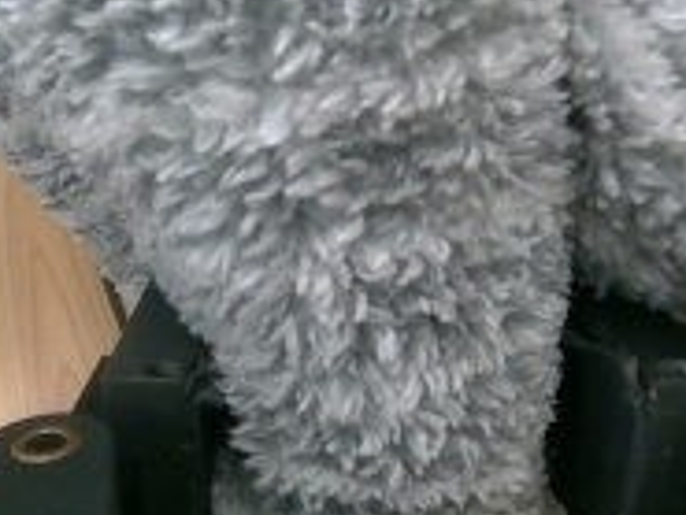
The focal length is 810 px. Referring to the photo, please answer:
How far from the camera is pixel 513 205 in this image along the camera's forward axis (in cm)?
7.3

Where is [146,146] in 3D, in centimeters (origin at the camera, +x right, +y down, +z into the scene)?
(-1.8, -1.0, 7.1)

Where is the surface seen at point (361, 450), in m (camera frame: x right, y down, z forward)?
(0.002, 0.018, 0.076)

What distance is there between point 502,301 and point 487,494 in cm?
1.9

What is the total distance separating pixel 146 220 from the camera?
7.5 cm

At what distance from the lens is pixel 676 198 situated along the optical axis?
0.075m

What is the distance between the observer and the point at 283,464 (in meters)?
0.078

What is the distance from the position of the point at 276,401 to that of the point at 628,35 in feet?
0.150

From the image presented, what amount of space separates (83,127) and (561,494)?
6.4 centimetres

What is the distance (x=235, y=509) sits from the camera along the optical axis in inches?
3.19

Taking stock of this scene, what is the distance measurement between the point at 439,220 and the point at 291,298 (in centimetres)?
1.5

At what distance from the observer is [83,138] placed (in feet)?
0.239

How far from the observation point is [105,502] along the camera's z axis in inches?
2.46

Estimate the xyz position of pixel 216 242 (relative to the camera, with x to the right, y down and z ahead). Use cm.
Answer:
(-1.1, -0.1, 7.3)

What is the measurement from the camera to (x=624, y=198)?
3.06 inches

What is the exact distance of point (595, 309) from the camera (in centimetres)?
8.7

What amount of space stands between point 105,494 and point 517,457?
0.039m
